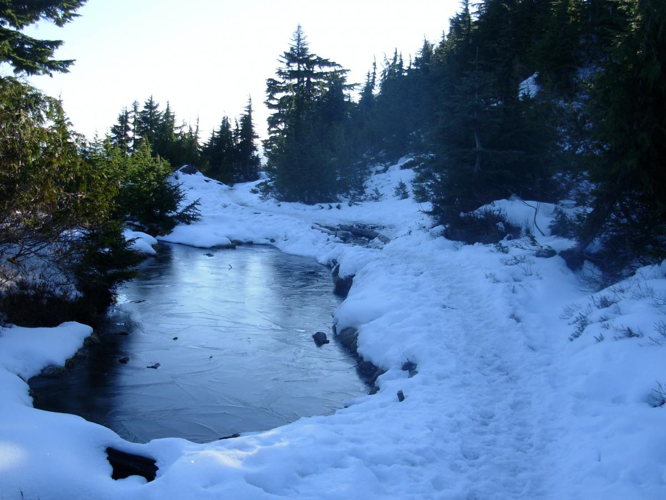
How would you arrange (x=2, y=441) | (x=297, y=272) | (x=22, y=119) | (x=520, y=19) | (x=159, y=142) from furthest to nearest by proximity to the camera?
(x=159, y=142) → (x=520, y=19) → (x=297, y=272) → (x=22, y=119) → (x=2, y=441)

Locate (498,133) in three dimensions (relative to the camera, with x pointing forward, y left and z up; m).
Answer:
(14.73, -5.21, 3.65)

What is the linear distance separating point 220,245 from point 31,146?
1457 cm

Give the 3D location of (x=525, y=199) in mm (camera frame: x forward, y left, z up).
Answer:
(15211, -6259, 1648)

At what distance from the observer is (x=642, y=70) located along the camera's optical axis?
7.87 meters

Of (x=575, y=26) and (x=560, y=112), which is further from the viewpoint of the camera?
(x=575, y=26)

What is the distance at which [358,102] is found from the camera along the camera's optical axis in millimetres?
52281

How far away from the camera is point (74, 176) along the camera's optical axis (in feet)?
31.7

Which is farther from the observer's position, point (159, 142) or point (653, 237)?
point (159, 142)

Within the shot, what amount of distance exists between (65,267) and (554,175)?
549 inches

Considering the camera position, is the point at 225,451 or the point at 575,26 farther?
the point at 575,26

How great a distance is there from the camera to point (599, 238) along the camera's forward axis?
9914 mm

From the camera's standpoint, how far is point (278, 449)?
5031 mm

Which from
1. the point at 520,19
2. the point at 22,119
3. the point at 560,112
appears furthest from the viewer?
the point at 520,19

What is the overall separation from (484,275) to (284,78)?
37701 mm

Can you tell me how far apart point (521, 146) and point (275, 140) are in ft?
94.3

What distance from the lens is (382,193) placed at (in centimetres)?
3198

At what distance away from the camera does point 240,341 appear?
408 inches

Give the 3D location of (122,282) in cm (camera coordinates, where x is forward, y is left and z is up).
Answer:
(1230, 553, -85)

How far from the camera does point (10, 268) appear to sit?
31.0 ft

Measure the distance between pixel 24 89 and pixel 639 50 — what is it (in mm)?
11914

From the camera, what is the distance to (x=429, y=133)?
1608cm

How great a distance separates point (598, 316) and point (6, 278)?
1077 centimetres
